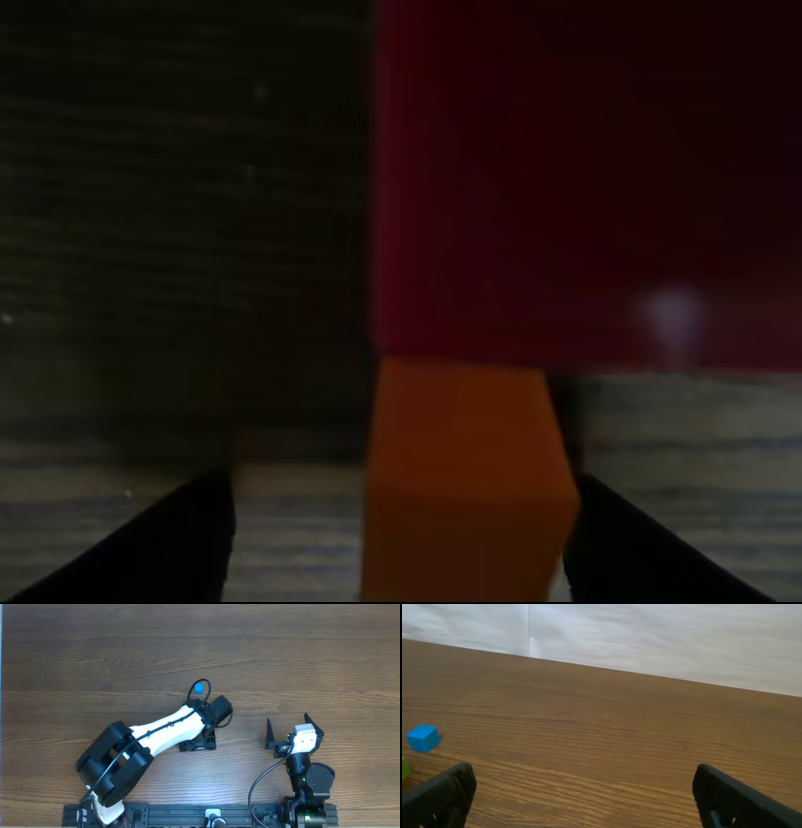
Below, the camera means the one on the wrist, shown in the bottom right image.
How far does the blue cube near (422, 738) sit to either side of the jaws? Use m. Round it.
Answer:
Left: 0.22 m.
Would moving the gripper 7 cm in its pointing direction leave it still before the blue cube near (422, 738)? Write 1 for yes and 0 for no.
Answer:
1
